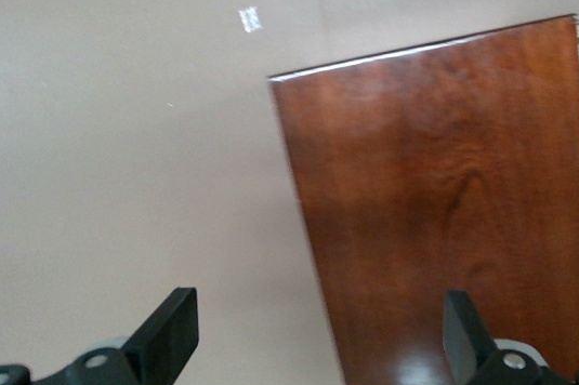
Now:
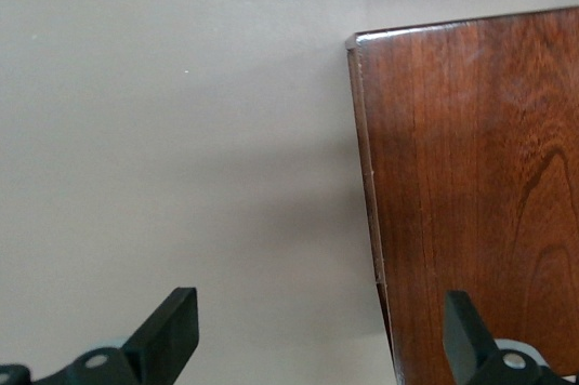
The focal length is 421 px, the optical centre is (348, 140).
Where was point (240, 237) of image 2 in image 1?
[230, 250]
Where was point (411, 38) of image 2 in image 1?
[319, 77]
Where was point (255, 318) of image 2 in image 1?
[251, 323]
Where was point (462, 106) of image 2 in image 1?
[374, 136]
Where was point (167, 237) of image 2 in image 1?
[167, 251]
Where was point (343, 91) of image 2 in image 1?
hidden
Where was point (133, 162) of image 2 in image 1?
[132, 187]
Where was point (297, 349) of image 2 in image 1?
[291, 352]
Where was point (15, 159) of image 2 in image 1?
[38, 188]
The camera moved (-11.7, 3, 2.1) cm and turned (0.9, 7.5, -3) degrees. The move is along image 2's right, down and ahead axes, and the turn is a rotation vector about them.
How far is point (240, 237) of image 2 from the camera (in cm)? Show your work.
Same point in image 1: (230, 250)
Lens distortion: small
With the camera's turn undone = (230, 250) rotated by (-0.9, -7.5, 3) degrees = (161, 254)
Shift in x = 161 - 240 = -79 px
Pixels from centre = 161 - 348 = -187 px
Depth = (focal length * move right - pixels from centre * move ahead) / shift = (421 * (-11.7) - (-187) * 2.1) / (-79) = (-4925.7 - (-392.7)) / (-79) = -4533 / (-79) = 57.4 cm
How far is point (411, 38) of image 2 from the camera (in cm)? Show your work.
Same point in image 1: (319, 77)
Lens distortion: small
With the camera's turn undone = (319, 77) rotated by (-0.9, -7.5, 3) degrees = (266, 80)
Shift in x = 266 - 411 = -145 px
Pixels from centre = 266 - 348 = -82 px
Depth = (focal length * move right - pixels from centre * move ahead) / shift = (421 * (-11.7) - (-82) * 2.1) / (-145) = (-4925.7 - (-172.2)) / (-145) = -4753.5 / (-145) = 32.8 cm
